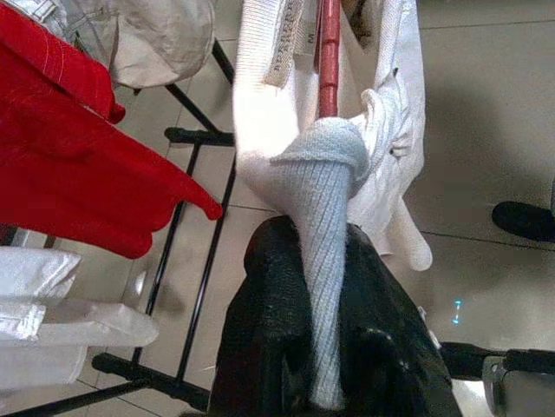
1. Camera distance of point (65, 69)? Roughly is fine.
about 375 mm
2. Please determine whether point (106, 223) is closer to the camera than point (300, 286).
no
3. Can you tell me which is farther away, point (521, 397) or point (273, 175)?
point (521, 397)
